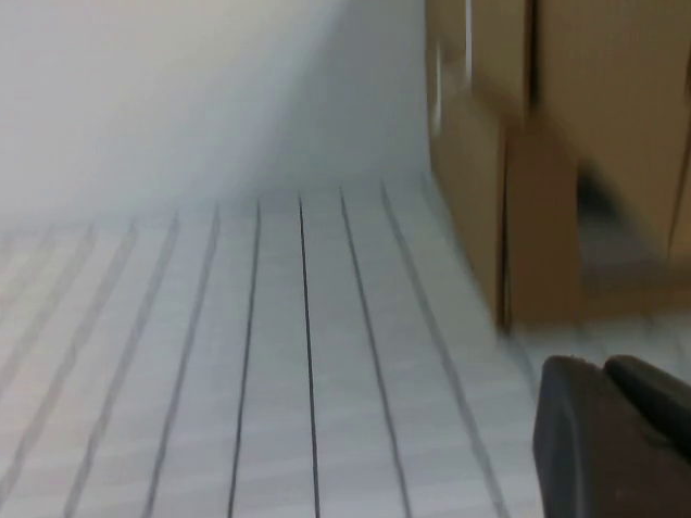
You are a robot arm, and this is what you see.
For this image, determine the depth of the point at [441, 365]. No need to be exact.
Estimated at 45cm.
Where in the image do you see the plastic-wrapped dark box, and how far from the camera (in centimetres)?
This image doesn't seem to have a plastic-wrapped dark box in it.
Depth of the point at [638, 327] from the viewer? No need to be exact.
Depth: 46cm.
